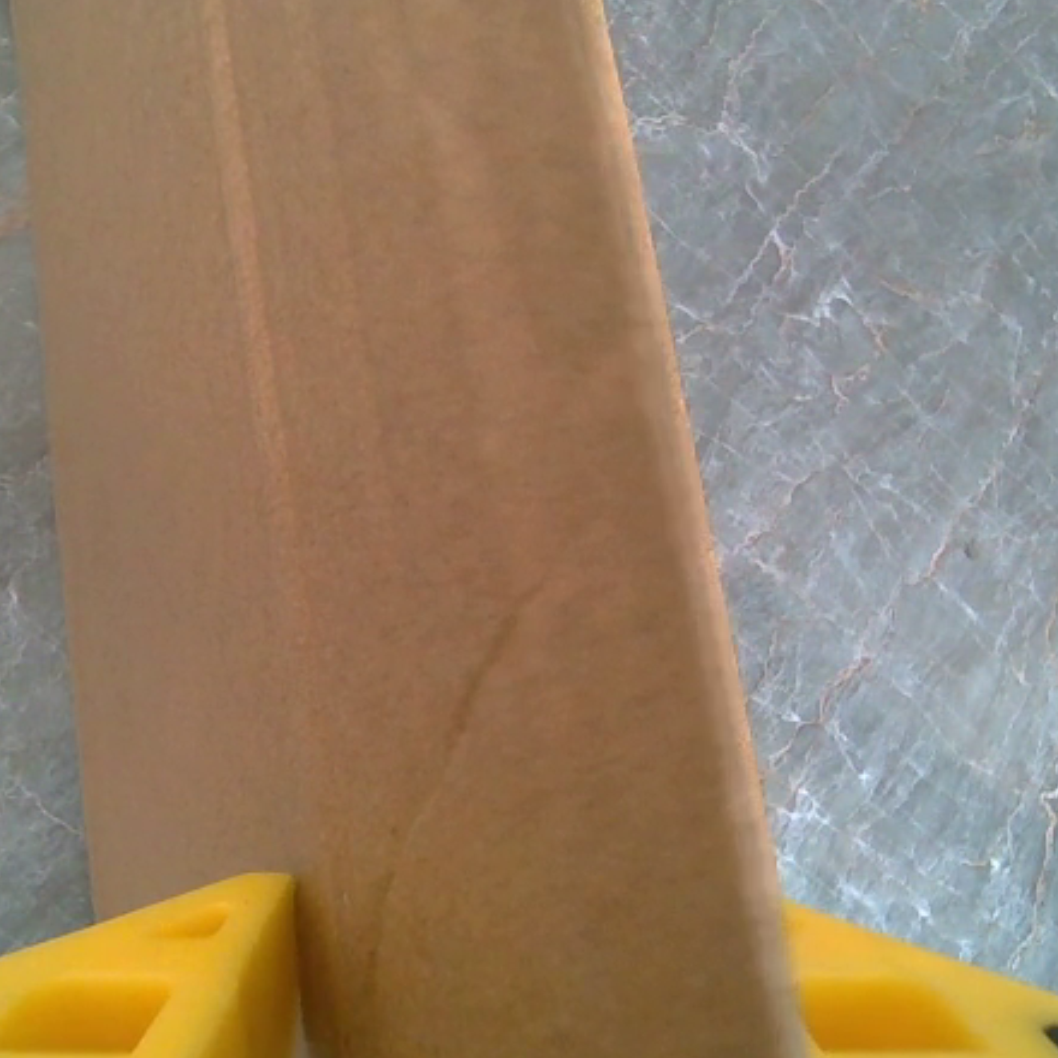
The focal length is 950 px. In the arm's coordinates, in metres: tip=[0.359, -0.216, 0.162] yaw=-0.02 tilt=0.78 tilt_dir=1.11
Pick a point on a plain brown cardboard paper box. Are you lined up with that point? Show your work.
Plain brown cardboard paper box: pixel (402, 640)
Spot straight below the gripper: (237, 851)
Gap right in the picture ≈ -0.014 m, after correcting for the viewing angle (in raw pixels, the point is right of the landing spot)
Gap up in the picture ≈ 0.024 m
Picture right, in the arm's axes = (cos(yaw), sin(yaw)) = (cos(-0.02), sin(-0.02)) = (1.000, -0.020)
Picture up, in the arm's axes = (-sin(yaw), cos(yaw)) = (0.020, 1.000)
Move = gap right · picture right + gap up · picture up = -0.014 · (1.000, -0.020) + 0.024 · (0.020, 1.000) = (-0.014, 0.024) m
Target = tip + move = (0.359, -0.216) + (-0.014, 0.024) = (0.345, -0.192) m
Length of the move = √((-0.014)² + 0.024²) = 0.028 m
Lined up (within 0.02 m)? 0.028 ≥ 0.02, so no
